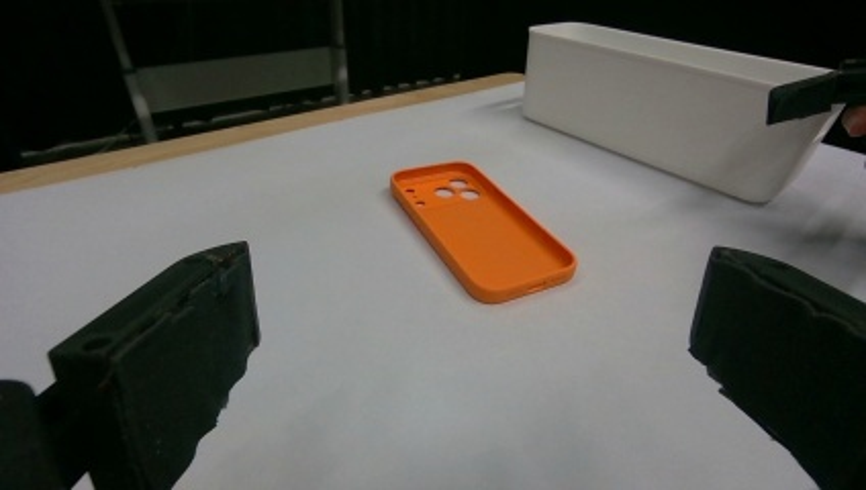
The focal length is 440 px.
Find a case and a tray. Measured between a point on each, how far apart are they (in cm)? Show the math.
Case: at (483, 225), depth ≈ 31.9 cm
Tray: at (662, 101), depth ≈ 38.3 cm
Difference in the image plane ≈ 19.9 cm
Depth difference = 38.3 - 31.9 = 6.4 cm
Distance = √(difference in the image plane² + depth difference²) = √(19.9² + 6.4²) = 20.9 cm
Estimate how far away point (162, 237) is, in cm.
29.2
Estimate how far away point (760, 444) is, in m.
0.191
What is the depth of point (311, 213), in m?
0.324
